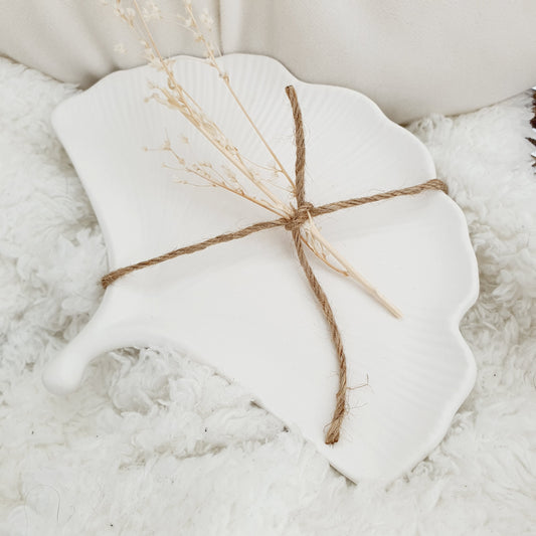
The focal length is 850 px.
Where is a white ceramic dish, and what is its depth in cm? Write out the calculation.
Location: (264, 269)
Edge pixels: (68, 100), (461, 401)
Size in pixels = sqrt((461 - 68)**2 + (401 - 100)**2) = 495 px
Actual size ~ 23.0 cm
Distance = focal length * actual size / size in pixels = 850 * 23.0 / 495 = 39.5 cm
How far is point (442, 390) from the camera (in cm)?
36.3
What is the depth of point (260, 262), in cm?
39.9
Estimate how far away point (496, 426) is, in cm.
36.8
